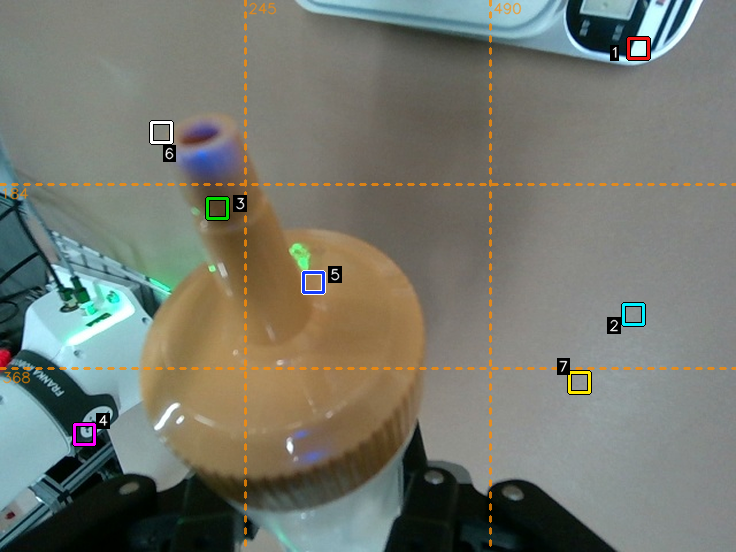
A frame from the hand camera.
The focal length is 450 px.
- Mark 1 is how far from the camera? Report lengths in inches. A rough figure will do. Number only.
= 8
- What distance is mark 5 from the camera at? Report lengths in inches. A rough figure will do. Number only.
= 4
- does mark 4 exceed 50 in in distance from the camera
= No.
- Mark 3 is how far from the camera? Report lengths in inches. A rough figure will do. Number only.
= 3
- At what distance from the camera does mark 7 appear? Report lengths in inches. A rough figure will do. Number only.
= 13
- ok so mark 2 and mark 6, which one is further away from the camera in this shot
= mark 6
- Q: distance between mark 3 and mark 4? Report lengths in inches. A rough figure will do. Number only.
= 21
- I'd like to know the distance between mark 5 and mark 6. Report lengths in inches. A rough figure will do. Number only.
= 15
